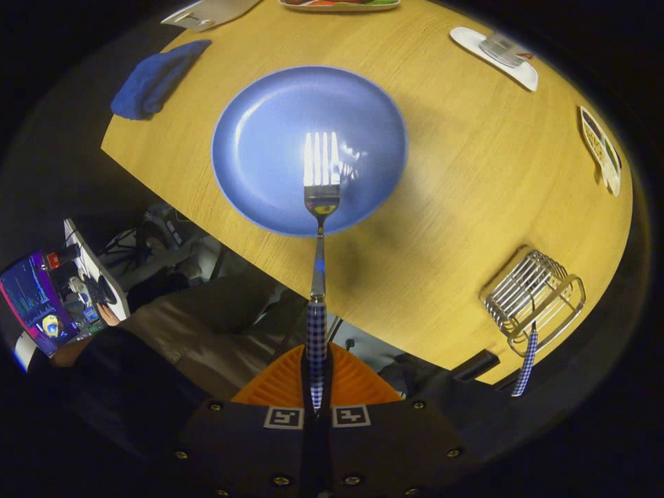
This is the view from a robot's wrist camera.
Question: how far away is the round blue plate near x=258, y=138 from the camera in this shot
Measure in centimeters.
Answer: 20.2cm

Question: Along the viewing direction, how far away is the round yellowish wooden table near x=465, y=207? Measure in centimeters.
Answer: 19.8cm

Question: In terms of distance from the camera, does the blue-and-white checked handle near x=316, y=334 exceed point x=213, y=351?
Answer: No

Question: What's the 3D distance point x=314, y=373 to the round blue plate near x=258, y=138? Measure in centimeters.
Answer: 24.2cm

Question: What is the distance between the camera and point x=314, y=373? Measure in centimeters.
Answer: 11.1cm

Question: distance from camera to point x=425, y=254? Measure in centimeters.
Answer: 22.5cm

